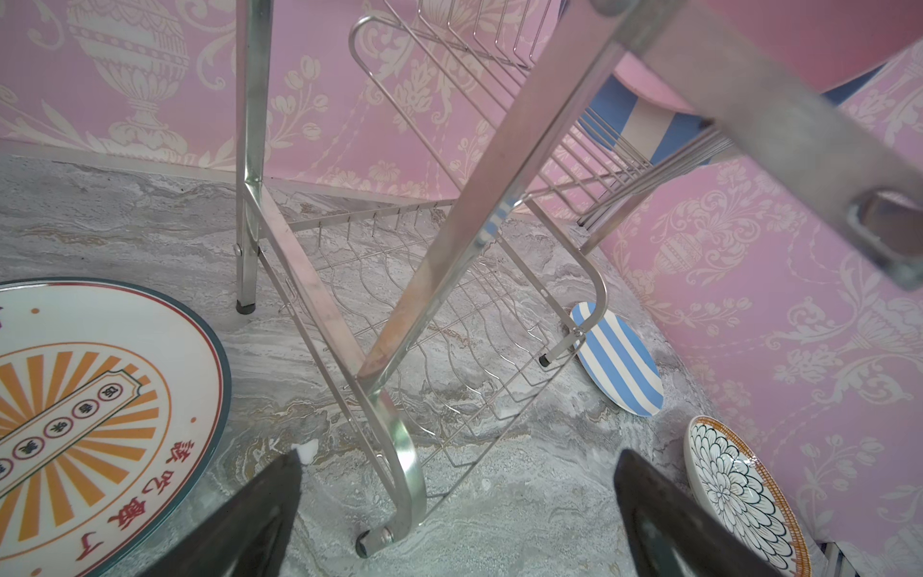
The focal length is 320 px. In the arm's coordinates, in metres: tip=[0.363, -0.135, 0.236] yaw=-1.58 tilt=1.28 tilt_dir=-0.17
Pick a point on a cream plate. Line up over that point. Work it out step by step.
Cream plate: pixel (117, 375)
Where the gripper would land: (314, 559)
Error right in the picture ~ -0.171 m
Error up in the picture ~ 0.091 m
Picture right, in the arm's axes = (cos(yaw), sin(yaw)) = (cos(-1.58), sin(-1.58)) = (-0.009, -1.000)
Picture up, in the arm's axes = (-sin(yaw), cos(yaw)) = (1.000, -0.009)
Move = error right * picture right + error up * picture up = -0.171 * (-0.009, -1.000) + 0.091 * (1.000, -0.009) = (0.093, 0.170) m
Target = tip + move = (0.363, -0.135) + (0.093, 0.170) = (0.456, 0.035) m
Length of the move = sqrt(0.093**2 + 0.170**2) = 0.194 m
Lined up already (within 0.02 m)? 0.194 >= 0.02, so no
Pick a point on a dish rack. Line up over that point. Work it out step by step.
Dish rack: pixel (447, 281)
Where the gripper would land: (314, 559)
Error right in the picture ~ -0.015 m (as if seen from straight overhead; perspective puts the point's pixel right of the landing spot)
Error up in the picture ~ 0.047 m
Picture right, in the arm's axes = (cos(yaw), sin(yaw)) = (cos(-1.58), sin(-1.58)) = (-0.009, -1.000)
Picture up, in the arm's axes = (-sin(yaw), cos(yaw)) = (1.000, -0.009)
Move = error right * picture right + error up * picture up = -0.015 * (-0.009, -1.000) + 0.047 * (1.000, -0.009) = (0.047, 0.015) m
Target = tip + move = (0.363, -0.135) + (0.047, 0.015) = (0.410, -0.120) m
Length of the move = sqrt(0.047**2 + 0.015**2) = 0.049 m
Lined up already (within 0.02 m)? 0.049 >= 0.02, so no
